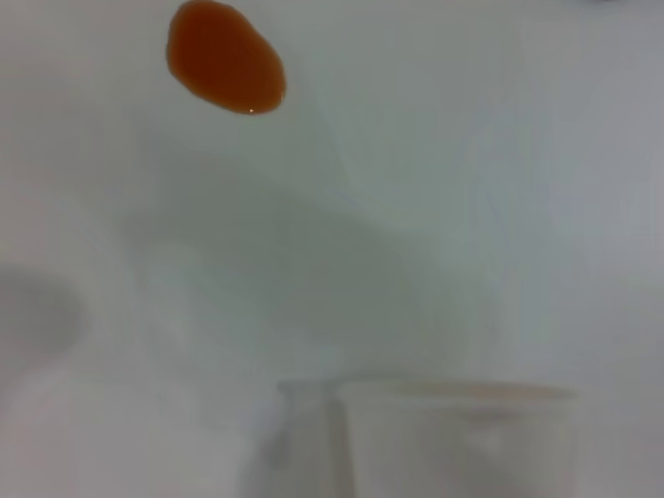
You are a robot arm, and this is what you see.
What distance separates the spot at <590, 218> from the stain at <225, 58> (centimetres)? 15.7
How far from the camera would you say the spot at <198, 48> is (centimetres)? 26.9
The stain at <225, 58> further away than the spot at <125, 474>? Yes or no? yes
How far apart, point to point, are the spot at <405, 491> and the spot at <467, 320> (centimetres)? 6.5
